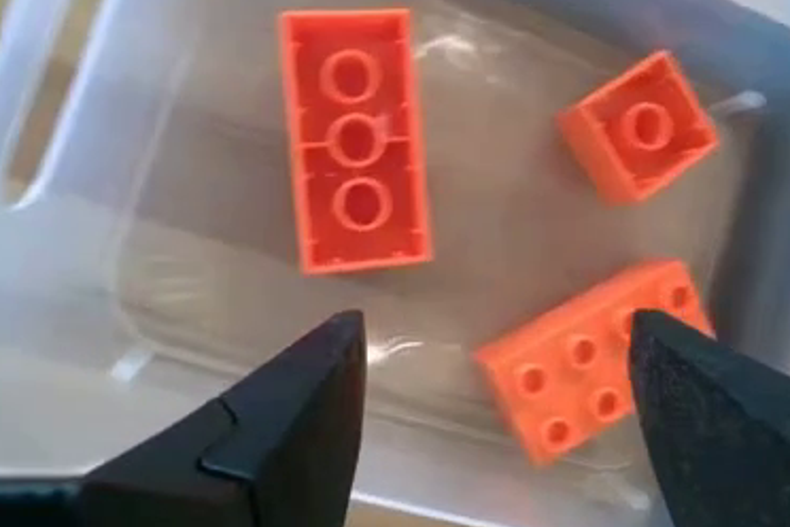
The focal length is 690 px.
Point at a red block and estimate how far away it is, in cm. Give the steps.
Location: (353, 126)
Opposite edges: (341, 10), (368, 268)
Span in the image = sqrt((368 - 341)**2 + (268 - 10)**2) = 259 px
Actual span ~ 6.5 cm
Distance from the camera = focal length * actual span / span in the image = 690 * 6.5 / 259 = 17.3 cm
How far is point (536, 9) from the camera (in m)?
0.208
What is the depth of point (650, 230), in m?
0.221
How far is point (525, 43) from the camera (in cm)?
20.9
